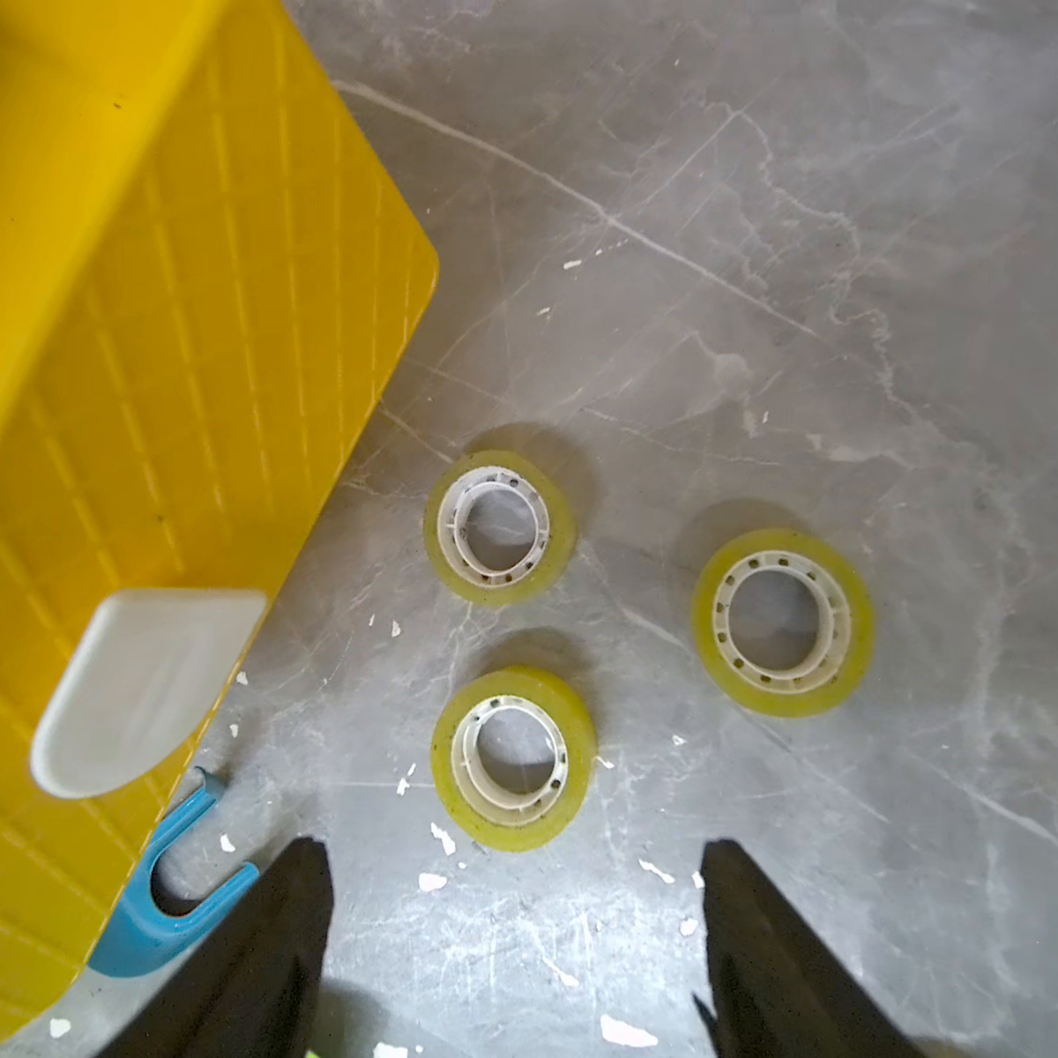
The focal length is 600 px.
> how wide the yellow-green tape roll at [511, 821] is? Measure in centimeters. Leave out the unit.
4.8
> What is the depth value of the yellow-green tape roll at [511, 821]? Measure in centimeters. Leave out the unit.
17.6
